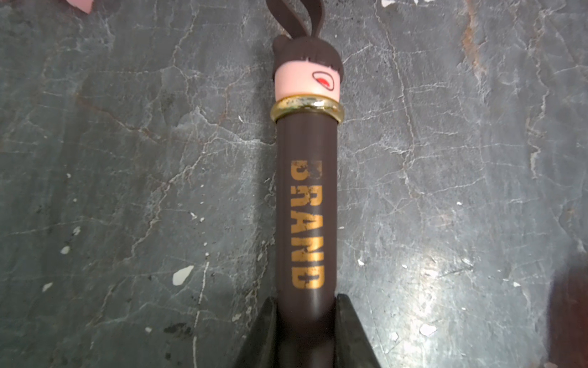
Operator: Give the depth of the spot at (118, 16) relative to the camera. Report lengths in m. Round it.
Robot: The spot at (118, 16) sits about 0.12 metres away.
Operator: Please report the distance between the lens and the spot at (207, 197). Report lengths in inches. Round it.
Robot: I'd estimate 4 inches.
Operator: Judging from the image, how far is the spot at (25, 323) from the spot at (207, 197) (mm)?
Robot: Roughly 77 millimetres.
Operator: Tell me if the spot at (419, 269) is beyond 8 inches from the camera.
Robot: No
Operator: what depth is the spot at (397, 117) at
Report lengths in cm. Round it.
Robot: I'd estimate 11 centimetres.
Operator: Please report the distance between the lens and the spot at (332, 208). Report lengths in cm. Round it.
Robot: 8 centimetres.
